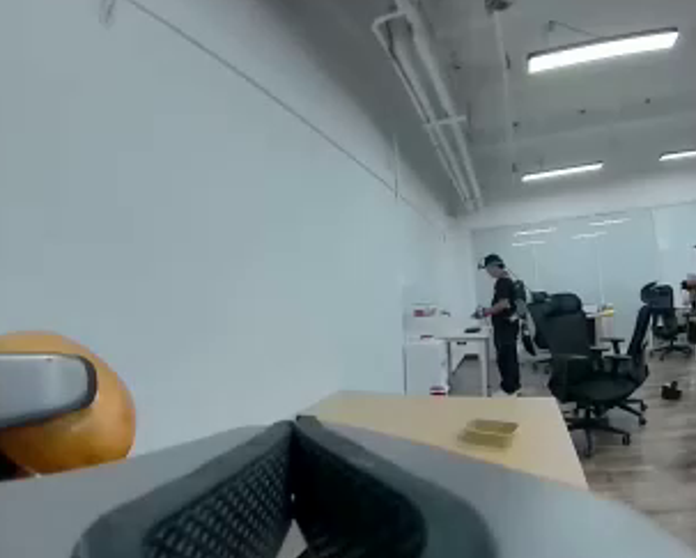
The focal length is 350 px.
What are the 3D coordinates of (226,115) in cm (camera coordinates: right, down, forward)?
(-41.8, -57.0, 108.1)

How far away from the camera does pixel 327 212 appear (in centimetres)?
173.9

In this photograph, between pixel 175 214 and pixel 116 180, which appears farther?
pixel 175 214

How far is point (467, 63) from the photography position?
3.204 meters

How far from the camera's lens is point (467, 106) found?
416.6cm

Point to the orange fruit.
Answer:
(86,442)

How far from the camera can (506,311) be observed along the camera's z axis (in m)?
3.691

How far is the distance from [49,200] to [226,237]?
559mm

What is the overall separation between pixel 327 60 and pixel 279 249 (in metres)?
1.354

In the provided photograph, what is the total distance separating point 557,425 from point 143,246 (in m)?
1.356

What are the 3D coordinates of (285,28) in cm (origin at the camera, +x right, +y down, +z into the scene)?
(-28.5, -126.4, 147.4)

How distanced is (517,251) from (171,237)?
5378mm

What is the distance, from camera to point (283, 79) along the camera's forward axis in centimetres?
142.8

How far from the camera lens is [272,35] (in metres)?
1.360

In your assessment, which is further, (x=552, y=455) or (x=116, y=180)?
(x=552, y=455)

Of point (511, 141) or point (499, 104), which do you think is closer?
point (499, 104)

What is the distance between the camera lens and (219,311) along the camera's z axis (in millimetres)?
1024

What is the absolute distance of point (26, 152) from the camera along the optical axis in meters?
0.501
